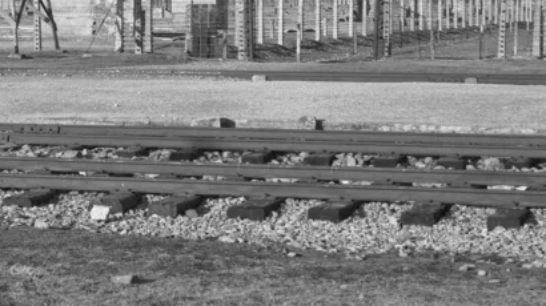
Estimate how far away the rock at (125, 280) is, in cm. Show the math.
Opposite edges: (111, 281), (135, 278)
Actual size ≈ 15.9 cm
Size in pixels = √((135 − 111)² + (281 − 278)²) = 24 px
Focal length ≈ 1190 px
Depth = focal length × actual size ÷ size in pixels = 1190 × 15.9 ÷ 24 = 788.4 cm
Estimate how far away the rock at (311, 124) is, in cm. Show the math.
Opposite edges: (298, 122), (324, 123)
Actual size ≈ 37.7 cm
Size in pixels = √((324 − 298)² + (123 − 122)²) = 26 px
Depth = focal length × actual size ÷ size in pixels = 1190 × 37.7 ÷ 26 = 1725.5 cm
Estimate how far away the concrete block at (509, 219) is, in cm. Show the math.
Opposite edges: (486, 219), (532, 216)
Actual size ≈ 36.2 cm
Size in pixels = √((532 − 486)² + (219 − 216)²) = 46 px
Depth = focal length × actual size ÷ size in pixels = 1190 × 36.2 ÷ 46 = 936.5 cm
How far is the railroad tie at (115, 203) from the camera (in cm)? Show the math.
Opposite edges: (94, 203), (142, 199)
Actual size ≈ 43.2 cm
Size in pixels = √((142 − 94)² + (203 − 199)²) = 48 px
Depth = focal length × actual size ÷ size in pixels = 1190 × 43.2 ÷ 48 = 1071.0 cm
